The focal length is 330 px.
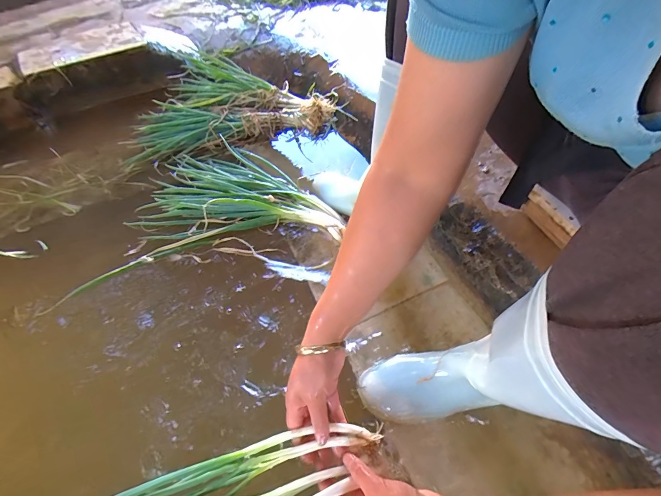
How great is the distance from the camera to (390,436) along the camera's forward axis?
0.437 meters

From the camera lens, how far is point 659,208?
154 millimetres

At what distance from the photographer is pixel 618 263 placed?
0.546 feet

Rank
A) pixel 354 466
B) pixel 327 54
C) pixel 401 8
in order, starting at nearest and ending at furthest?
pixel 354 466, pixel 401 8, pixel 327 54

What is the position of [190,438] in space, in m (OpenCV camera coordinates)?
(-0.185, 0.251, 0.431)

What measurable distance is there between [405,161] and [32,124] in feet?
3.421

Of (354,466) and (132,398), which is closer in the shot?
(354,466)

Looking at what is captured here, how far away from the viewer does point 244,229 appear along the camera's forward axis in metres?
0.638

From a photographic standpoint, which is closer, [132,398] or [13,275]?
[132,398]

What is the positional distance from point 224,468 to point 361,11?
133.5cm

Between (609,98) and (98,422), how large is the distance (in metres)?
0.632

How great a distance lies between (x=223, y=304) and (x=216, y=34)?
3.230 feet

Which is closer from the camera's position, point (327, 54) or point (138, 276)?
point (138, 276)

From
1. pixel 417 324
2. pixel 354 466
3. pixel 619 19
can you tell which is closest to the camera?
pixel 619 19

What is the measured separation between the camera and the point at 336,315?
0.380 meters

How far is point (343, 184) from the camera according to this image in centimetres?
67.3

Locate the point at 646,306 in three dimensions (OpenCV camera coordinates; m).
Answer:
(0.144, 0.027, 0.149)

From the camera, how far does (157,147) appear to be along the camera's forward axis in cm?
78.7

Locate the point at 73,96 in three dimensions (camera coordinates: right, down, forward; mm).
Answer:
(-681, -401, 867)

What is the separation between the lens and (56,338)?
19.99 inches

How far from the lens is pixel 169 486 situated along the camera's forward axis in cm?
39.1

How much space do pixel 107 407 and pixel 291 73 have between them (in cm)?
93.4

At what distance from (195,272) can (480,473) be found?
524mm
